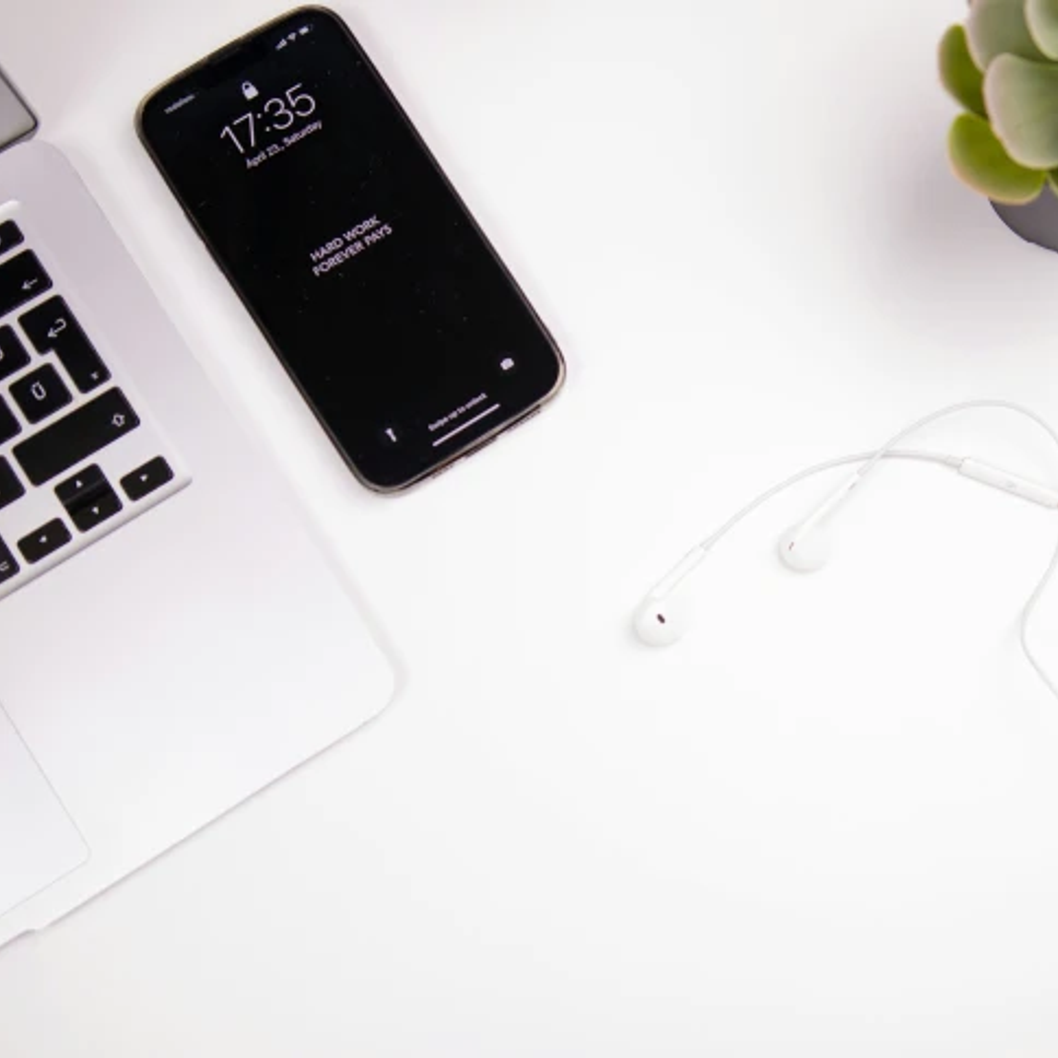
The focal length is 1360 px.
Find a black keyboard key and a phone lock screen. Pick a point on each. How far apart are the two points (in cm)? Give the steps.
Black keyboard key: pixel (75, 436), depth ≈ 40.0 cm
Phone lock screen: pixel (348, 250), depth ≈ 42.4 cm
Gap across the image ≈ 9.5 cm
Depth gap = 42.4 - 40.0 = 2.4 cm
Total distance = sqrt(gap across the image^2 + depth gap^2) = sqrt(9.5^2 + 2.4^2) = 9.8 cm
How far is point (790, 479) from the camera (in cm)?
42.5
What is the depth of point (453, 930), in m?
0.42
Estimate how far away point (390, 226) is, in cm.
42.6
